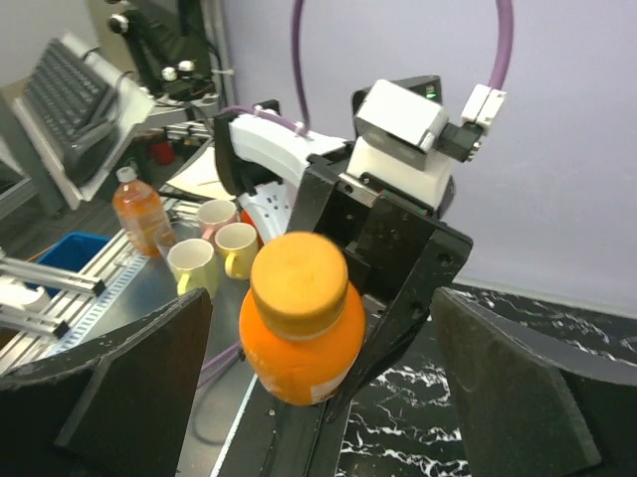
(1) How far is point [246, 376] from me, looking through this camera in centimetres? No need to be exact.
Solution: about 67 centimetres
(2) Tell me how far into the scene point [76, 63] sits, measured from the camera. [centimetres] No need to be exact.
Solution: about 67 centimetres
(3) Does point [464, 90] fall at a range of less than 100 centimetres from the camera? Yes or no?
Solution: yes
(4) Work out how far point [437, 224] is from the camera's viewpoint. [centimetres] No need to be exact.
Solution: about 22 centimetres
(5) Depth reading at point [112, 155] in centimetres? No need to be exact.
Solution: about 53 centimetres
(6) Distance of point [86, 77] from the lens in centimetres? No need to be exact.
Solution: about 63 centimetres
